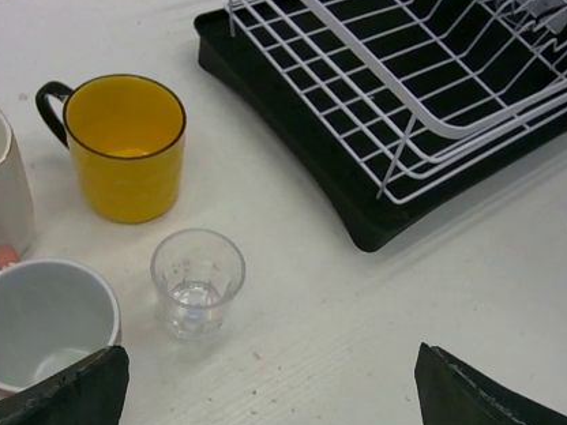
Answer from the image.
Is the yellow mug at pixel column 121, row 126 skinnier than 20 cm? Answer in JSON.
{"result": true}
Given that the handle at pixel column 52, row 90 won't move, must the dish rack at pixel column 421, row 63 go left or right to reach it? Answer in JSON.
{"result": "left"}
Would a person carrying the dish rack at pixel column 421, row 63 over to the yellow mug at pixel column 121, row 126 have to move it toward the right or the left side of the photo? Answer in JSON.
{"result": "left"}
